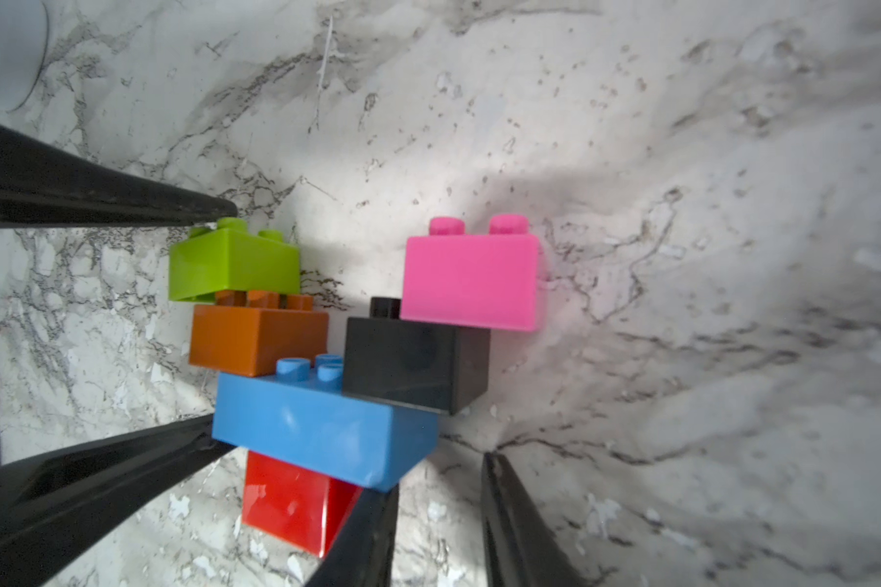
**Question:** I need to know which of the blue bar and the orange brick at (x=251, y=335) is closer to the gripper fingertips.
**Answer:** That's the blue bar.

**Question:** does the red brick at (x=291, y=503) fall within 3 inches of gripper tips
(yes/no)
**Answer:** Yes.

**Question:** Along the tool's pointing axis, how far past the tip is the green brick at (x=230, y=264)? Give it in inches.
**Answer:** 1.4 inches from the fingertips.

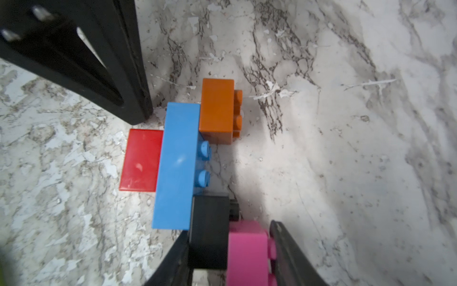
**Question:** does the pink brick at (x=246, y=249) fall within 2 inches of gripper tips
(yes/no)
**Answer:** Yes.

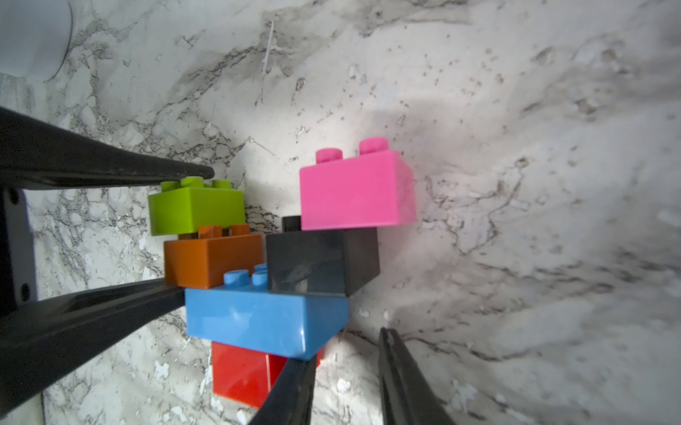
**Question:** does the red brick at (x=236, y=370) fall within 3 inches of gripper tips
(yes/no)
**Answer:** Yes.

